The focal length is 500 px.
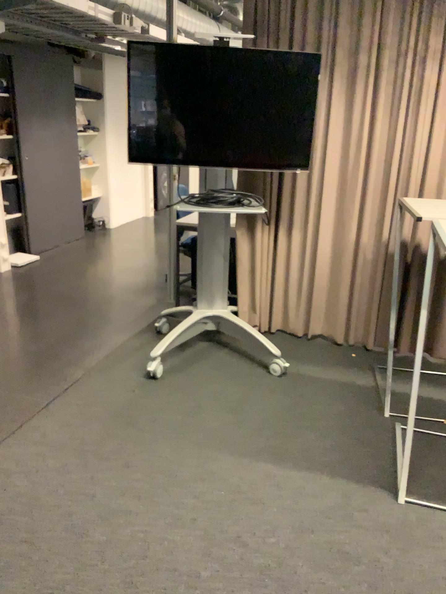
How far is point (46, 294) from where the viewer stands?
4.35 m

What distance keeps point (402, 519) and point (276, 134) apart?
2.11 meters

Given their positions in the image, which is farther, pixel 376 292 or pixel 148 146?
pixel 376 292

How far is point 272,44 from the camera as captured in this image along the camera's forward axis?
3.05m

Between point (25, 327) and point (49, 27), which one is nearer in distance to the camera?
point (25, 327)

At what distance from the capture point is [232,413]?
2.69 m

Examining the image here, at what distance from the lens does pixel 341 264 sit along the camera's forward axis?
340 cm

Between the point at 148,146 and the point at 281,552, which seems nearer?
the point at 281,552

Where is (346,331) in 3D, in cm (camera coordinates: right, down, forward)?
(87, 29, 350)

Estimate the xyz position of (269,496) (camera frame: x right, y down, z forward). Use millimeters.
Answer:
(199, 867, 2092)

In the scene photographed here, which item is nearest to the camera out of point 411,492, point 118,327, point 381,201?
point 411,492

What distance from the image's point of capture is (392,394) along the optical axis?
9.27 feet

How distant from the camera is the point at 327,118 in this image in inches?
125

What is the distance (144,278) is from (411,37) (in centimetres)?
305

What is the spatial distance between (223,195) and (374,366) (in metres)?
1.49

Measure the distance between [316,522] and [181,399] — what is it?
107 cm

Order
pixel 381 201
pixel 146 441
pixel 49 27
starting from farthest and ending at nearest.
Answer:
pixel 49 27 > pixel 381 201 > pixel 146 441

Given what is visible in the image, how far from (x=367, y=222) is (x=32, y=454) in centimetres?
240

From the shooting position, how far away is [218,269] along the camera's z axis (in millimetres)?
3342

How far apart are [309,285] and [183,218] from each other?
3.28 ft

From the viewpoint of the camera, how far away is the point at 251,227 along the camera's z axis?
3.44m

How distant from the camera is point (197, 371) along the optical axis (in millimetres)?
3109

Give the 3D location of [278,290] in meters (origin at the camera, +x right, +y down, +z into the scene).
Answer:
(0.41, 0.00, 3.57)
